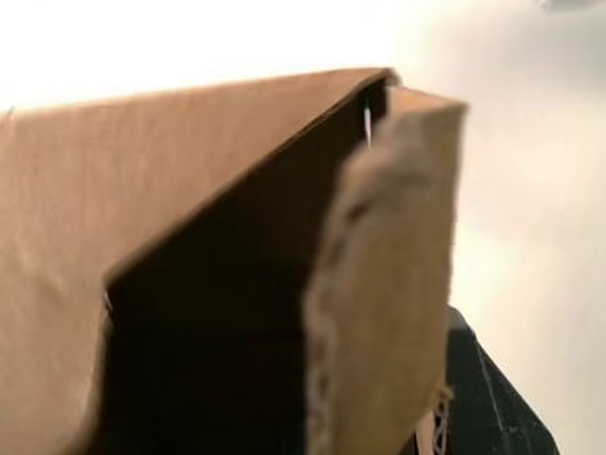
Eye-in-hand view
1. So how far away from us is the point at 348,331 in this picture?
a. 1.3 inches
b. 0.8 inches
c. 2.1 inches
c
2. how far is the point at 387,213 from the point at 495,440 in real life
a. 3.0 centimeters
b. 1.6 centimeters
a
